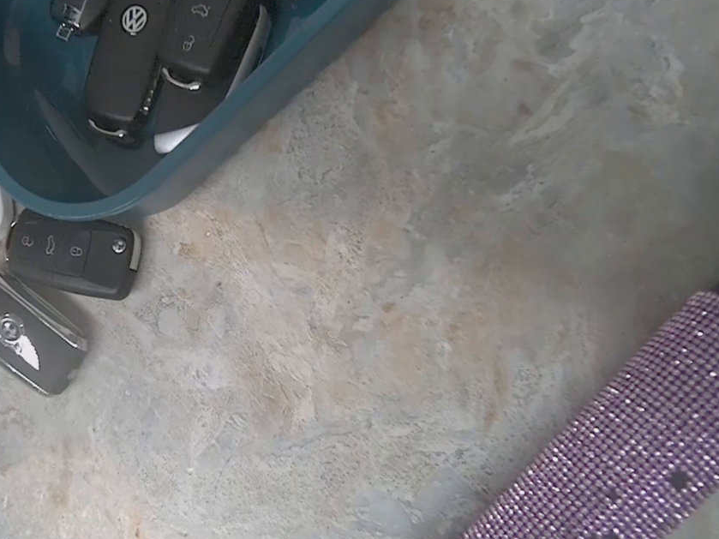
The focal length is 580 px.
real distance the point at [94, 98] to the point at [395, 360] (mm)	175
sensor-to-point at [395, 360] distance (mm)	256
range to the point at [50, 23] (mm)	263
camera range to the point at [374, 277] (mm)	258
